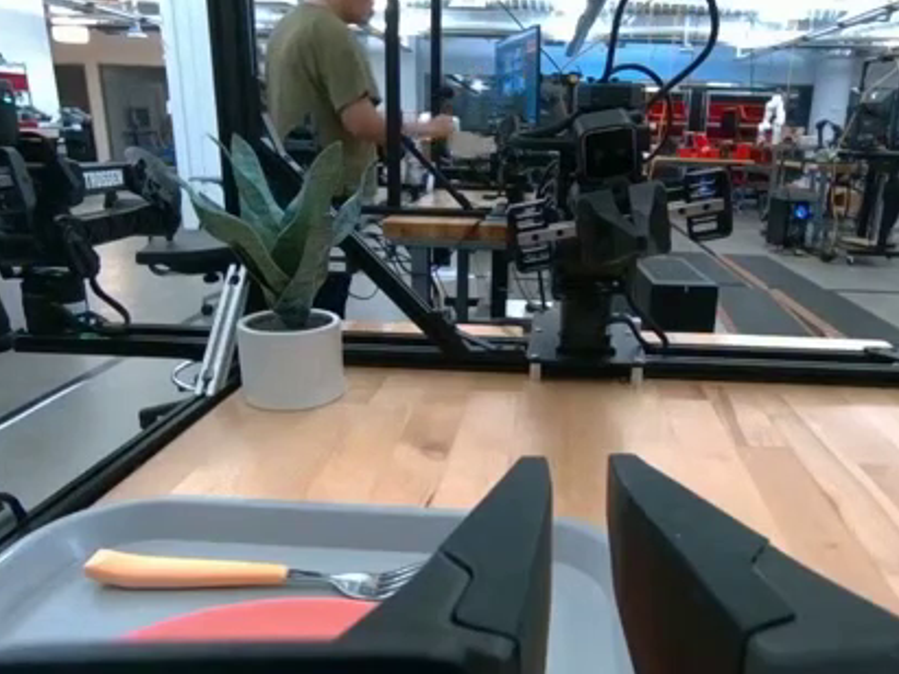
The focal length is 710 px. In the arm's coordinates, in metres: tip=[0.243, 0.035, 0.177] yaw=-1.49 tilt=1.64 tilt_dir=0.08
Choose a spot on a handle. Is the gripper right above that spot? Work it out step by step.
Handle: at (132, 572)
Where the gripper would land: below the image
Gap right in the image ≈ -0.225 m
Gap up in the image ≈ 0.246 m
Image right, in the arm's axes = (cos(yaw), sin(yaw)) = (cos(-1.49), sin(-1.49)) = (0.081, -0.997)
Image up, in the arm's axes = (-sin(yaw), cos(yaw)) = (0.997, 0.081)
Move = gap right × image right + gap up × image up = -0.225 × (0.081, -0.997) + 0.246 × (0.997, 0.081) = (0.227, 0.244) m
Target = tip + move = (0.243, 0.035) + (0.227, 0.244) = (0.470, 0.279) m
Distance to move = √(0.227² + 0.244²) = 0.333 m
Lined up (within 0.02 m)? 0.333 ≥ 0.02, so no
